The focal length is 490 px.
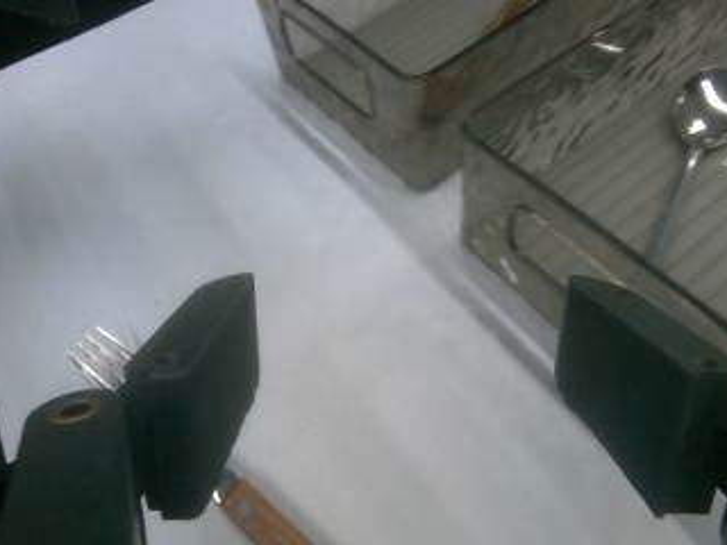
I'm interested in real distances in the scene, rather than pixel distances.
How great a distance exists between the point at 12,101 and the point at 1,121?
21mm

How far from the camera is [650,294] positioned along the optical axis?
15.3cm

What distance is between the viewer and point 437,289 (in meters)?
0.24

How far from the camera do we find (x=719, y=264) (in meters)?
0.23

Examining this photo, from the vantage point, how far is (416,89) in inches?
8.25

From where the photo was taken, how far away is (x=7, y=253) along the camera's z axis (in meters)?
0.29

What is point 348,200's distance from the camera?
27.5 cm

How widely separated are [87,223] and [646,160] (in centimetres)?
31.8

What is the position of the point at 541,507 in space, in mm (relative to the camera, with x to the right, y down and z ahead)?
(68, 90, 187)

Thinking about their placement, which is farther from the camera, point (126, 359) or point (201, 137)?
point (201, 137)

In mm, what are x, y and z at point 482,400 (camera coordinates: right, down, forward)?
(51, 55, 210)

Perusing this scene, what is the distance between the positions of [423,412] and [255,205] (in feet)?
0.49

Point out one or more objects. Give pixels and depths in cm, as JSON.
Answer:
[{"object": "fork", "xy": [269, 516], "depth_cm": 18.6}]

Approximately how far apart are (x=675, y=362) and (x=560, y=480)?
0.14m

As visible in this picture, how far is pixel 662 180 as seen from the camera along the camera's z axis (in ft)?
0.83

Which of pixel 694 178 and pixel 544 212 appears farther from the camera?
pixel 694 178

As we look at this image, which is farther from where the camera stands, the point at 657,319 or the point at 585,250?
the point at 585,250

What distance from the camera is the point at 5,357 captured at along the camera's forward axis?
0.25 metres
